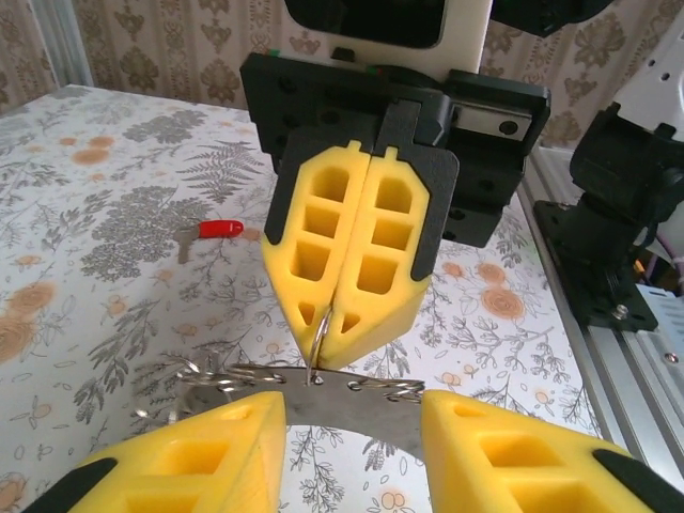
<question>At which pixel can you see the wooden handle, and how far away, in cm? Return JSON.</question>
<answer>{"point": null, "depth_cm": null}</answer>
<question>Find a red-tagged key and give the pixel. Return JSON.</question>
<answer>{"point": [219, 228]}</answer>
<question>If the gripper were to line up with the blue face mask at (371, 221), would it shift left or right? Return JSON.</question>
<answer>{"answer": null}</answer>
